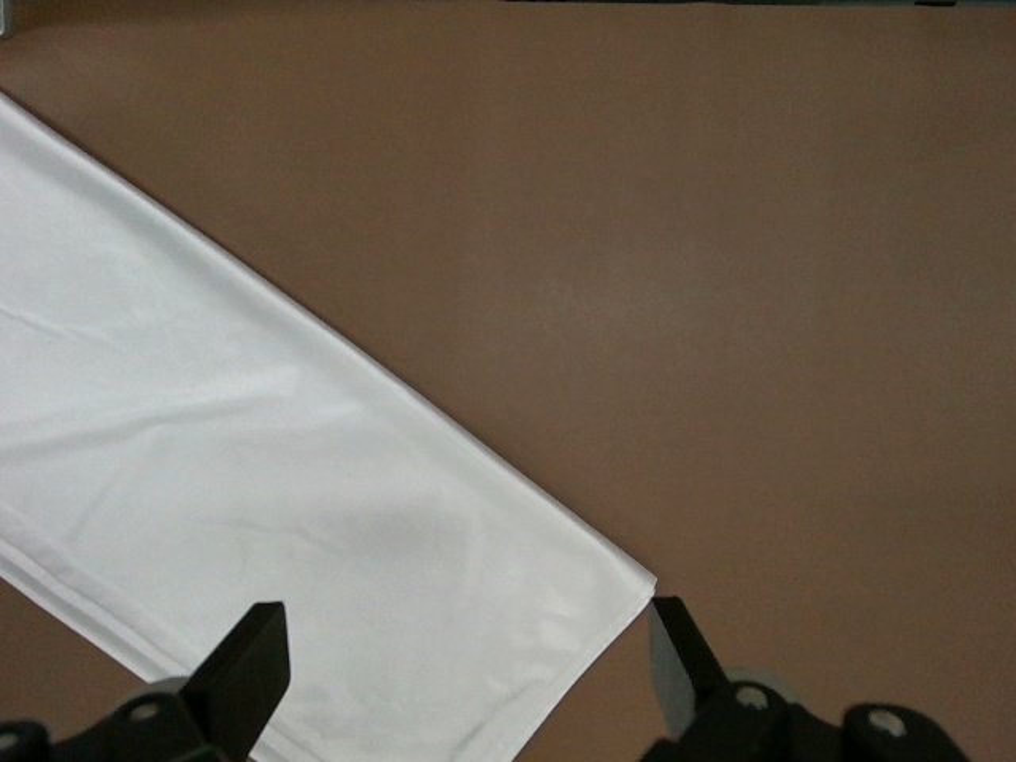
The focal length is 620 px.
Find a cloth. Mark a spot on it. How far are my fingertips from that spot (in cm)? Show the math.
Where the fingertips would meet: at (471, 607), depth ≈ 16.4 cm
Cloth: at (210, 456), depth ≈ 56.4 cm
Ahead = object depth − fingertip depth = 56.4 − 16.4 = 40.0 cm
Right of the fingertips ≈ -26.8 cm
Down from the fingertips ≈ 0.8 cm
Total distance = √(ahead² + right² + down²) = √(40.0² + (-26.8)² + 0.8²) = 48.2 cm
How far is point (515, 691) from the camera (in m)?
0.569
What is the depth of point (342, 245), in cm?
56.0
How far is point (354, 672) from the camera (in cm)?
56.8
